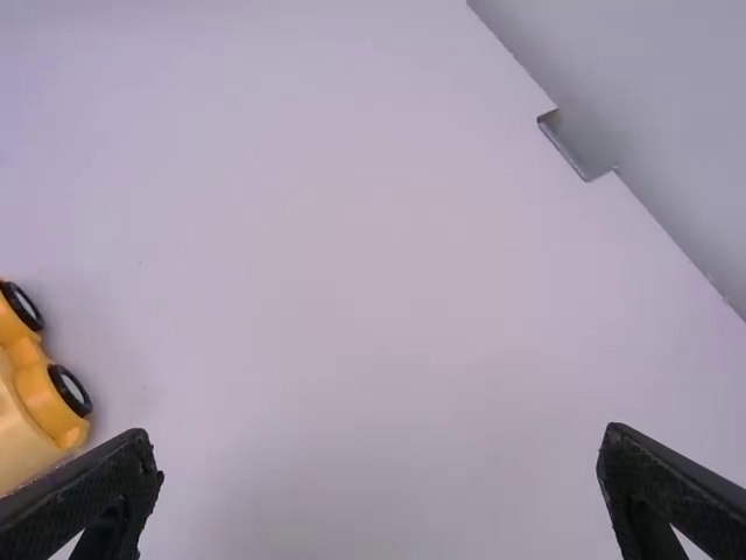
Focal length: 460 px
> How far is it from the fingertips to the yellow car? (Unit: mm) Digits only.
161
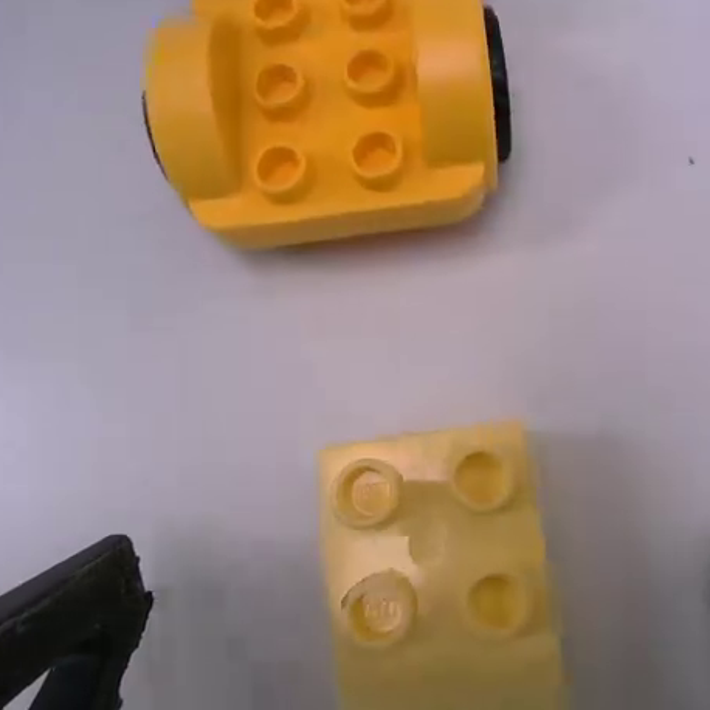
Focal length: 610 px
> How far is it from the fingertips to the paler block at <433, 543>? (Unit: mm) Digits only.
12
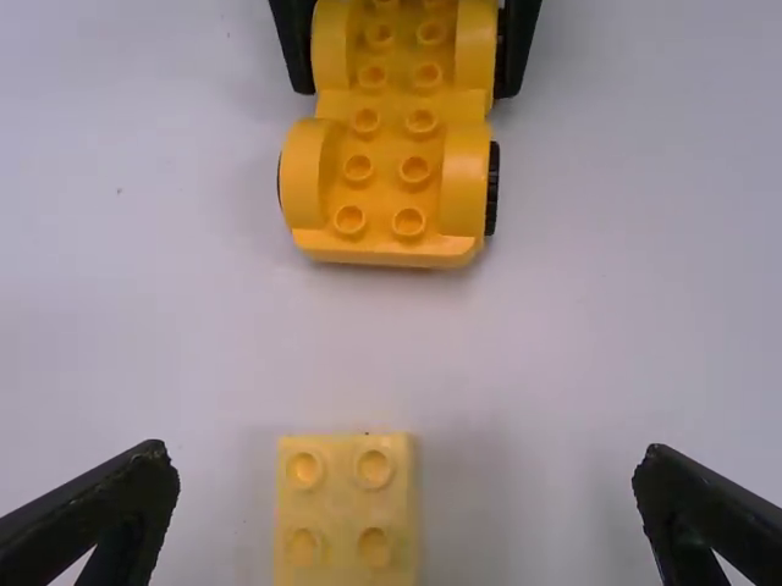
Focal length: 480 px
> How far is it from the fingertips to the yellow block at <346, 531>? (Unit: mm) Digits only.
27
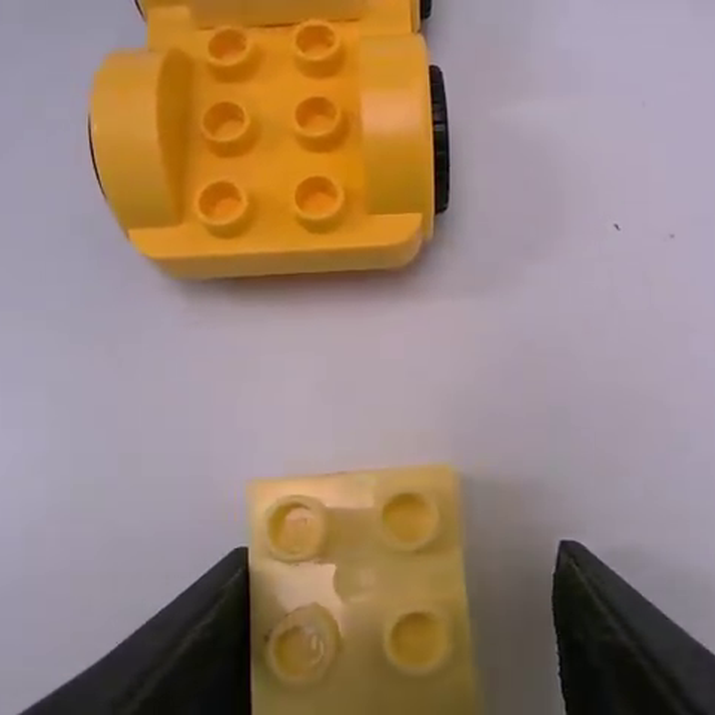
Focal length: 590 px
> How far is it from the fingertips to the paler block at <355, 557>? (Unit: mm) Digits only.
15
